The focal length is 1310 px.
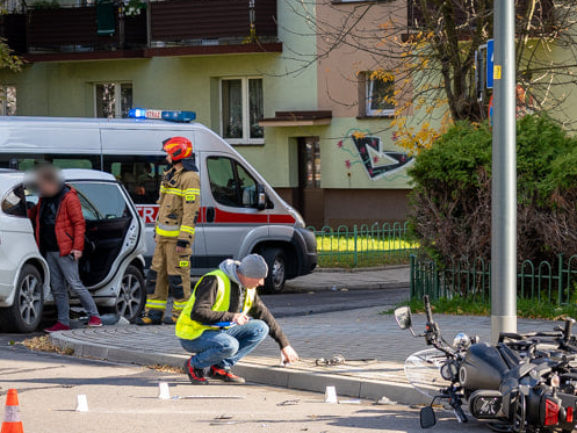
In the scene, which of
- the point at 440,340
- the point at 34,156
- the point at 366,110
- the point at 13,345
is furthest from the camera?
the point at 366,110

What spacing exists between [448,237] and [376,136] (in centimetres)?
1725

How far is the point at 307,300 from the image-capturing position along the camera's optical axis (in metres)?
19.4

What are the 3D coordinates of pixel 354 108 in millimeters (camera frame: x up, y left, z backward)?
(2707, -1660, -32942)

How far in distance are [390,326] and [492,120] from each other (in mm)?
4092

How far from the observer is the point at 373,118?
107 ft

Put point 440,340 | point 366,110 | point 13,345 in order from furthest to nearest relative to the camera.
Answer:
point 366,110 > point 13,345 > point 440,340

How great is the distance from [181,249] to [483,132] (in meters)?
3.82

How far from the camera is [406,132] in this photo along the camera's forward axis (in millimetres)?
26861

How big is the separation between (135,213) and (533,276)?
4.86 metres

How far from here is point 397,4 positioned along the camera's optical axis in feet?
103

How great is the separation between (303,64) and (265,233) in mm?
13823

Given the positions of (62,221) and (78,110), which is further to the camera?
(78,110)

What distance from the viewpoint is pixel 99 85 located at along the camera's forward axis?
37.9m

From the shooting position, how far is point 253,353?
12293 millimetres

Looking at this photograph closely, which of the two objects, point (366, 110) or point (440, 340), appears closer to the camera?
point (440, 340)

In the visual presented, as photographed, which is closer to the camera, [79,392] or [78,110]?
[79,392]

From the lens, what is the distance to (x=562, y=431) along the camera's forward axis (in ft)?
27.6

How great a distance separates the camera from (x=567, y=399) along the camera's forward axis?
7.99 metres

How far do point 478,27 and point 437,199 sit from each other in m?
5.21

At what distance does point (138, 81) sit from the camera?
36750 mm

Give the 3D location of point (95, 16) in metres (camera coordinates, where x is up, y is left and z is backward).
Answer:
(5.46, 5.26, -36.22)

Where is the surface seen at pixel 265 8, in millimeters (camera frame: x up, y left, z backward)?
(5299, 589, -33632)
